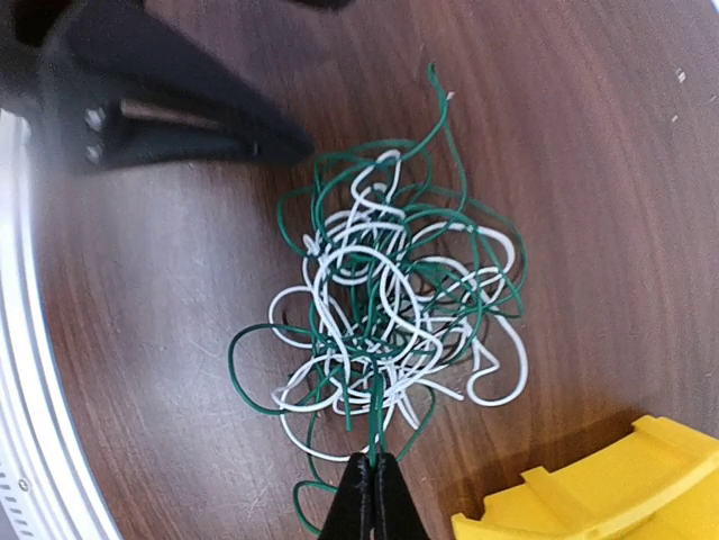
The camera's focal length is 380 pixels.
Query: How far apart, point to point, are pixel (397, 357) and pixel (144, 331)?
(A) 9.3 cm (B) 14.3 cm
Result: (B)
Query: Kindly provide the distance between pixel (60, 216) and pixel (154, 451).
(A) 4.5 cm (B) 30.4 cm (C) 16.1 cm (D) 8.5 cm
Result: (C)
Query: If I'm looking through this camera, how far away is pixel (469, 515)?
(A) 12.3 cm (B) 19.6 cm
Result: (B)
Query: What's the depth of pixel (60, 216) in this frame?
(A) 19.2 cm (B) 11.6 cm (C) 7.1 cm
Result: (A)
